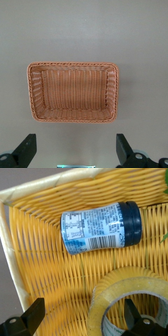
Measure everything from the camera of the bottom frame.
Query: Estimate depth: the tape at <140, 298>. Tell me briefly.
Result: Roughly 0.182 m from the viewpoint.
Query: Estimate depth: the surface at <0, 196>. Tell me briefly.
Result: Roughly 0.132 m from the viewpoint.
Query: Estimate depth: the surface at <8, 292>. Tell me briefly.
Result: Roughly 0.219 m from the viewpoint.
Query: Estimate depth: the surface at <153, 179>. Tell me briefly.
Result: Roughly 0.125 m from the viewpoint.
